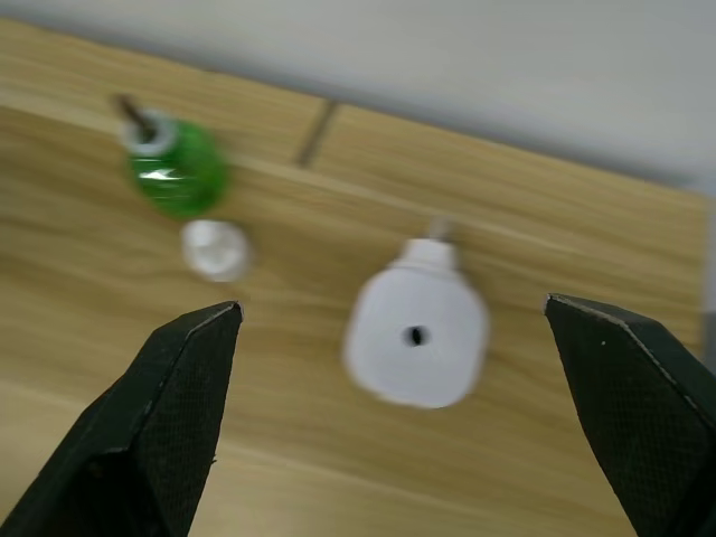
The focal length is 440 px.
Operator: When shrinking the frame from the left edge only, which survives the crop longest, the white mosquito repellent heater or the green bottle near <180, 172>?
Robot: the white mosquito repellent heater
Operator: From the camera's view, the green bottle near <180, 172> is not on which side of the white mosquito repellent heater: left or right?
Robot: right
